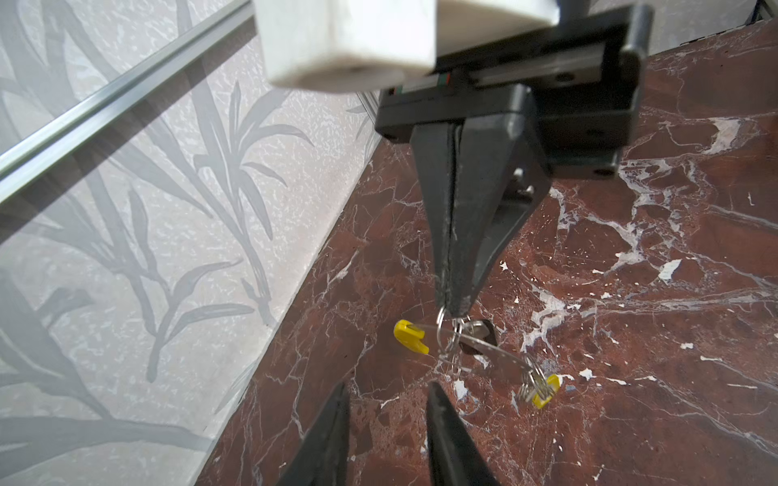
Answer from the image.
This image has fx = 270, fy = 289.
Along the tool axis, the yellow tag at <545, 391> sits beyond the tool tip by 0.112 m.
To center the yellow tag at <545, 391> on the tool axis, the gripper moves 0.155 m to the right and 0.152 m down.
